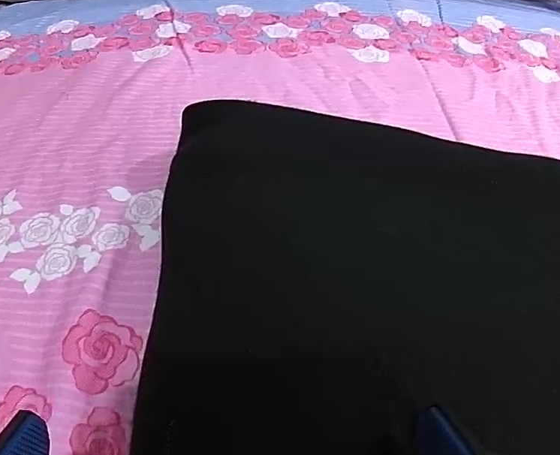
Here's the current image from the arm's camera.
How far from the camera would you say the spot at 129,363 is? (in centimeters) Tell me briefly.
Around 18.4 centimetres.
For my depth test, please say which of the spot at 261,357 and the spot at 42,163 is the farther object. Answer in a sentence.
The spot at 42,163 is farther.
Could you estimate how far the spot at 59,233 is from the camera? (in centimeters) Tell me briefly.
Somewhere near 23.4 centimetres.
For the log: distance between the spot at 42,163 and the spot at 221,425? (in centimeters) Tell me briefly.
Around 23.1 centimetres, point to point.
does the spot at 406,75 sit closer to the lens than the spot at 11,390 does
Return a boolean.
false
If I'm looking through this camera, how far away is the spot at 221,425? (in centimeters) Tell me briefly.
Somewhere near 12.8 centimetres.
